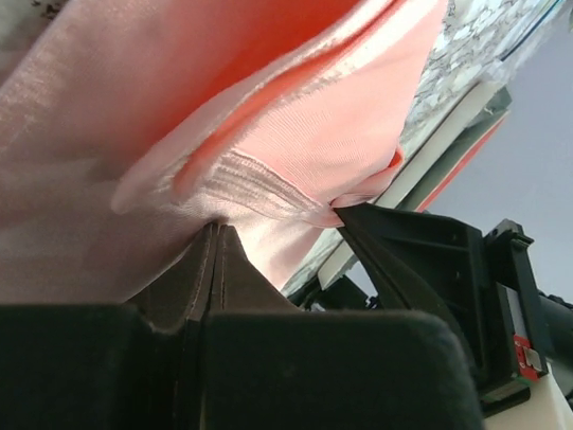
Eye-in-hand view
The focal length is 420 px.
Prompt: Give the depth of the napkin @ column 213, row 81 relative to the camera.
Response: Close to 8.8 cm.

